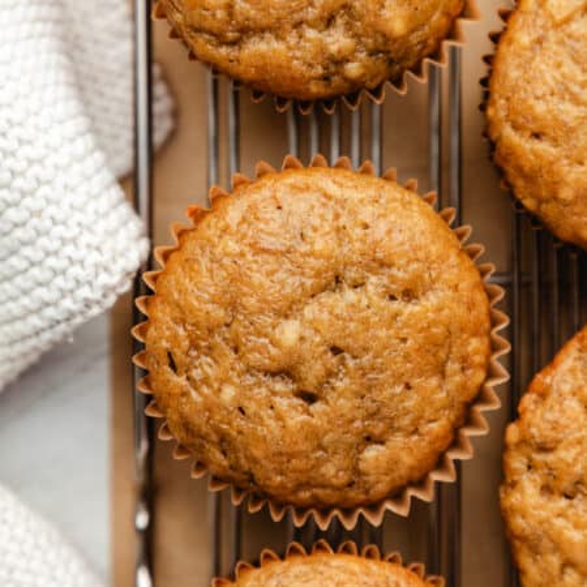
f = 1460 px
how wide is the muffin at pixel (318, 338), more than 9 cm?
no
how wide is the brown paper liner at pixel (461, 432), more than 14 cm?
no
what depth is the brown paper liner at pixel (461, 432) at
(in cm) Tell me briefly.
The distance from the camera to the brown paper liner at pixel (461, 432) is 28.0 cm.
